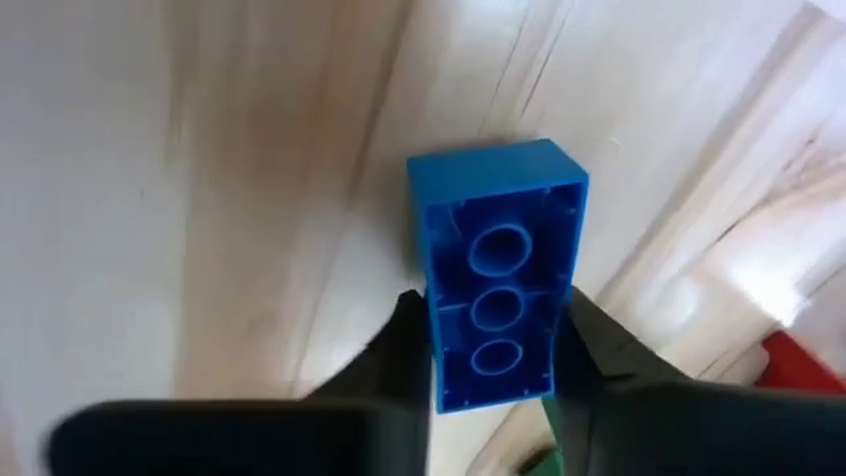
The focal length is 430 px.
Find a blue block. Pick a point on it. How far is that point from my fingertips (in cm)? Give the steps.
Where the fingertips would meet: at (472, 315), depth: about 10.9 cm
Blue block: at (497, 196), depth: about 8.5 cm
Ahead = object depth - fingertip depth = 8.5 - 10.9 = -2.4 cm
Right of the fingertips: about 0.3 cm
Down from the fingertips: about -2.7 cm
Straight-line distance = sqrt(ahead^2 + right^2 + down^2) = sqrt((-2.4)^2 + 0.3^2 + (-2.7)^2) = 3.6 cm
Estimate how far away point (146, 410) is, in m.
0.036
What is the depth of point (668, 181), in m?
0.112
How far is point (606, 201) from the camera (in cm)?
11.3
